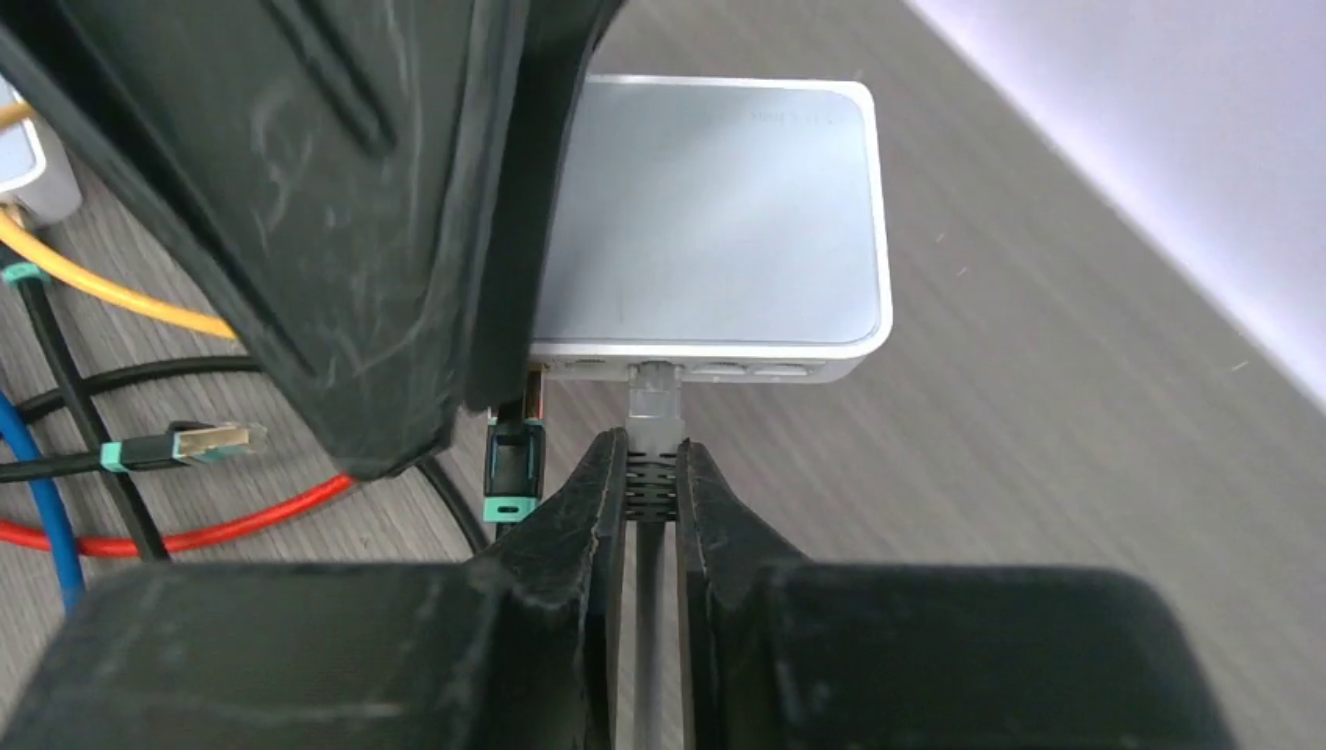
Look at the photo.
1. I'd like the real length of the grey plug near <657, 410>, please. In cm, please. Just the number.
2.0
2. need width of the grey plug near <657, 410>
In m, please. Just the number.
0.011
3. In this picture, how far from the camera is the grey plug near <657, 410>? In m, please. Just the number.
0.144
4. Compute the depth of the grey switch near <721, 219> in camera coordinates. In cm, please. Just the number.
14.8
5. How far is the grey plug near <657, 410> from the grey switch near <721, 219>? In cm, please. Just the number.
4.4
